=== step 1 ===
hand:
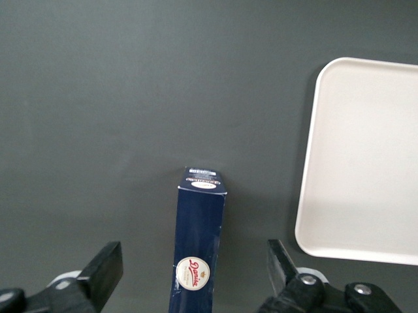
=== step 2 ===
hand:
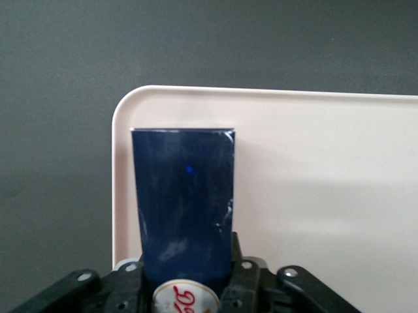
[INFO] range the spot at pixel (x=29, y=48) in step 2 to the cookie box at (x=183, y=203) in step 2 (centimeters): 20
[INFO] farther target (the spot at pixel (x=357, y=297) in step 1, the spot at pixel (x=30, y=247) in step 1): spot at pixel (x=30, y=247) in step 1
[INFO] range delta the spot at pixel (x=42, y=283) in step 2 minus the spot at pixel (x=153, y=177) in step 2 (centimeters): 12
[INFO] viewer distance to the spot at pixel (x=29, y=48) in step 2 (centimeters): 21
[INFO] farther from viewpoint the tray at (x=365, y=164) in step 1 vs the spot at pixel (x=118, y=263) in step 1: tray at (x=365, y=164) in step 1
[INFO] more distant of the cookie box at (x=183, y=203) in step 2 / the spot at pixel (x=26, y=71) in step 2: spot at pixel (x=26, y=71) in step 2
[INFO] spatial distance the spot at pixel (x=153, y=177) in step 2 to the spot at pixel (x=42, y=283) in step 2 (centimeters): 20
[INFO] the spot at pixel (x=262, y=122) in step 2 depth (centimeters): 21
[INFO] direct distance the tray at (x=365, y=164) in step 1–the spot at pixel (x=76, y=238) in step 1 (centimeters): 38
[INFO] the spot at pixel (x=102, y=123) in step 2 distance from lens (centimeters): 21
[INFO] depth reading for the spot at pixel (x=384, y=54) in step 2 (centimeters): 21
